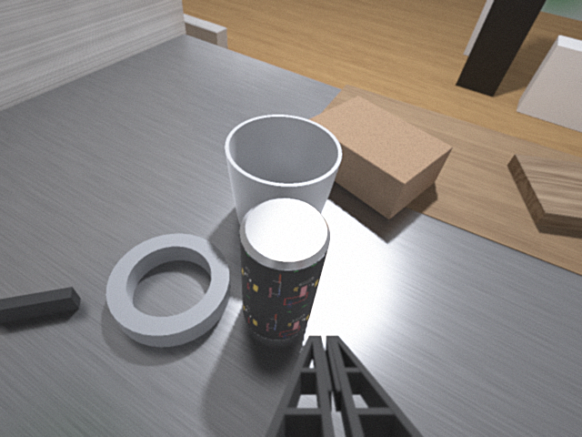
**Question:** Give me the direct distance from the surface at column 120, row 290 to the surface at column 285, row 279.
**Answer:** 168 millimetres

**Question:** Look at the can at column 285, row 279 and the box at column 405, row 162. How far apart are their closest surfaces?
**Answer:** 150 millimetres

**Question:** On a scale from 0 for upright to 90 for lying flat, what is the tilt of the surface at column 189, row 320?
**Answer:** 90 degrees

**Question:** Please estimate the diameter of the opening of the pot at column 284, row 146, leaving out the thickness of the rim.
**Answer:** 110 millimetres

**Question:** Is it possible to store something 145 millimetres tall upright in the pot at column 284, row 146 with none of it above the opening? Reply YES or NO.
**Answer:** NO

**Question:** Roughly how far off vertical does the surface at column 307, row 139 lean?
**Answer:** 5 degrees

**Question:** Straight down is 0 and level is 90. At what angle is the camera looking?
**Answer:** 42 degrees

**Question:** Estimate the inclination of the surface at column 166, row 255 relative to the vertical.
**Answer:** 0 degrees

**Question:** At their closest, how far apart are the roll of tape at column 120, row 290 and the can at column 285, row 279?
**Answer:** 15 millimetres

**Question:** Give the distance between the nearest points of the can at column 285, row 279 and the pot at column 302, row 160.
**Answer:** 35 millimetres

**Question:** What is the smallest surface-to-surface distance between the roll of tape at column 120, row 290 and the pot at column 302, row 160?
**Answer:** 44 millimetres

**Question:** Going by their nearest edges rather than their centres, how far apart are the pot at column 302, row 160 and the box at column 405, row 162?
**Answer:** 40 millimetres

